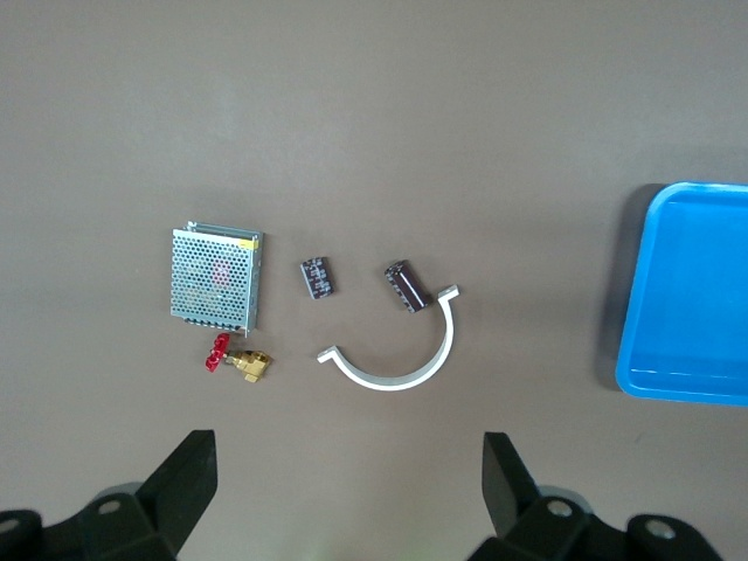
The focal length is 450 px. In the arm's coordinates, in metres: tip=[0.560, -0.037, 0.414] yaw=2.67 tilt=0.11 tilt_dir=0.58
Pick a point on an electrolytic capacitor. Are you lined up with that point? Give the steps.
Electrolytic capacitor: at (407, 286)
Where the gripper would land: (387, 275)
Offset right in the image ≈ 0.024 m
Offset up in the image ≈ -0.014 m
Image right, in the arm's axes = (cos(yaw), sin(yaw)) = (cos(2.67), sin(2.67)) = (-0.891, 0.454)
Image up, in the arm's axes = (-sin(yaw), cos(yaw)) = (-0.454, -0.891)
Move = offset right * image right + offset up * image up = 0.024 * (-0.891, 0.454) + (-0.014) * (-0.454, -0.891) = (-0.015, 0.023) m
Target = tip + move = (0.560, -0.037) + (-0.015, 0.023) = (0.545, -0.014) m
Length of the move = sqrt((-0.015)^2 + 0.023^2) = 0.027 m
Lined up (within 0.02 m)? 0.027 >= 0.02, so no
